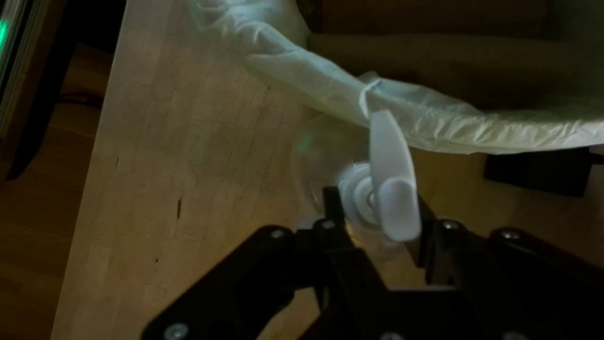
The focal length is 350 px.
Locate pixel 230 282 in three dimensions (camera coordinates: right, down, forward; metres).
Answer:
(-0.020, 0.030, 0.095)

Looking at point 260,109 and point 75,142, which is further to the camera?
point 75,142

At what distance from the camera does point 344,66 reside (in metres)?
0.234

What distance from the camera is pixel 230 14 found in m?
0.156

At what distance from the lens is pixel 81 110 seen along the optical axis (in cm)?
116.4

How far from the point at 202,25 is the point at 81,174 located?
126.5 centimetres

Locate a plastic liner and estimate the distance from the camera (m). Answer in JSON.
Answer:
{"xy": [330, 85], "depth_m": 0.161}

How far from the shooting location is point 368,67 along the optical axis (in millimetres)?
233

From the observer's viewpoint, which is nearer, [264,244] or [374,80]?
[264,244]

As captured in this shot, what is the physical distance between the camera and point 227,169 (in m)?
0.380

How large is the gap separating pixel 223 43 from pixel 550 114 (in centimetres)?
16.8

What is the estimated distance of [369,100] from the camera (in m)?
0.164

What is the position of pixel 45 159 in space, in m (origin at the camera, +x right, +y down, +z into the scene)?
(-0.894, -0.040, 1.195)

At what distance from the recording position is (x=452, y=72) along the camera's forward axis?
228 millimetres

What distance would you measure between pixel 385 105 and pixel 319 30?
0.469 feet

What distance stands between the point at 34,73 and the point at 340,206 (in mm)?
550

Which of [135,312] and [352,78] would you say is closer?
[352,78]

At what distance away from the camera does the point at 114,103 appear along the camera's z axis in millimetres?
366
